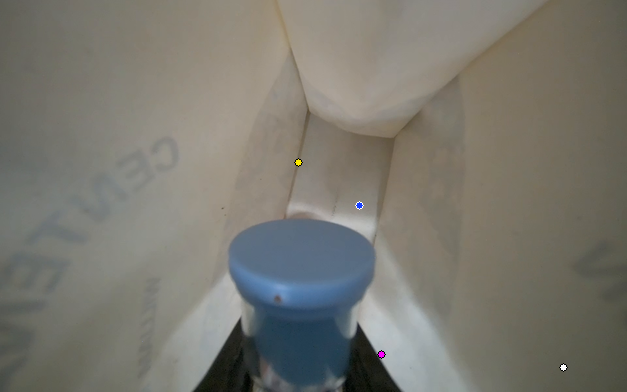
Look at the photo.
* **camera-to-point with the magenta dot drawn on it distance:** 0.15 m.
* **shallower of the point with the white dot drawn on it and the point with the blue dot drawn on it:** The point with the white dot drawn on it.
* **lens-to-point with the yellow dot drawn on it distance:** 0.20 m.
